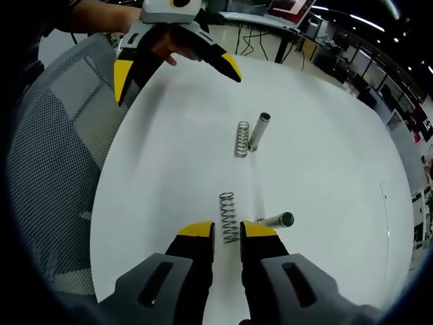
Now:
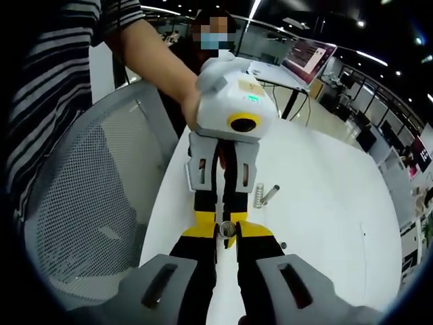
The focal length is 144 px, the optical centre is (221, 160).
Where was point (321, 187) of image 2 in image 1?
[330, 132]
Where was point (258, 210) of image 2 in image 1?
[243, 159]
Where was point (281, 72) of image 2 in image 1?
[265, 18]
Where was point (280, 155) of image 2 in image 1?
[271, 92]
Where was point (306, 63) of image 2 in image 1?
[292, 6]
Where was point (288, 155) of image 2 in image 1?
[282, 93]
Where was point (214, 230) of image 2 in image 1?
on the gripper
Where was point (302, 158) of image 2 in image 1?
[300, 97]
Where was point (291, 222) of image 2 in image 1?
[297, 177]
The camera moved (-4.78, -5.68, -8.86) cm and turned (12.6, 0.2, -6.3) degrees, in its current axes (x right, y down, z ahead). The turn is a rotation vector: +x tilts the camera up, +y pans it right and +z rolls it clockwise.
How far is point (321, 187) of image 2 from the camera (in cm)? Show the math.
In image 1: (330, 132)
Lens distortion: too large to triangulate
Depth ≈ 33.6 cm
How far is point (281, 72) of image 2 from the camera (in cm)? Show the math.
In image 1: (265, 18)
Lens distortion: too large to triangulate
Depth ≈ 57.2 cm
